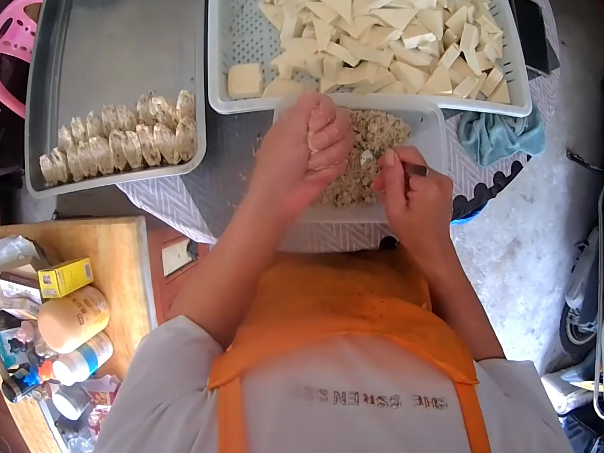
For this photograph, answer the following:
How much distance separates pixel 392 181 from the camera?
0.306m

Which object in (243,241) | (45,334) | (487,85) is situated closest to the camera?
(243,241)

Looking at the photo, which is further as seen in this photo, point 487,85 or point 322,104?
point 487,85

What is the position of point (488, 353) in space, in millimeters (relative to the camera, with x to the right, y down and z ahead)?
(242, 159, 336)

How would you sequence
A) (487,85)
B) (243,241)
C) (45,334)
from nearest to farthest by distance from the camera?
1. (243,241)
2. (487,85)
3. (45,334)

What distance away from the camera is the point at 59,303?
0.460 metres

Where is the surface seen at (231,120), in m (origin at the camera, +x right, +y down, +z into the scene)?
(-0.096, -0.148, 0.419)

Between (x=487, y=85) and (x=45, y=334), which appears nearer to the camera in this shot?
(x=487, y=85)

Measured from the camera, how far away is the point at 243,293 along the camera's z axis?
328mm

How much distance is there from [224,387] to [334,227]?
0.282m

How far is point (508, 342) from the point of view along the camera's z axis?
46.05 inches

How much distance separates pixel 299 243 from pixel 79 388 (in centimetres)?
66.8

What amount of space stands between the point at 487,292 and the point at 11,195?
6.989ft

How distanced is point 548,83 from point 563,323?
124.2cm

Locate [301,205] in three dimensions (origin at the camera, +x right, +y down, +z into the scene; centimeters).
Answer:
(-0.1, -2.0, 30.1)

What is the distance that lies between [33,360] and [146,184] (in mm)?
518

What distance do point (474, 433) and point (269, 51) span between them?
1.586 feet

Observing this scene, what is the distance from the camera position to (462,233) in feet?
3.613

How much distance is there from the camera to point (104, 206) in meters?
1.127

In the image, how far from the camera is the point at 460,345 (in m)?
0.250

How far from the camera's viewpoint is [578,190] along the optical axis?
40.92 inches

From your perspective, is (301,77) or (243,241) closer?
(243,241)

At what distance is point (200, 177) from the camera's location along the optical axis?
1.418 feet
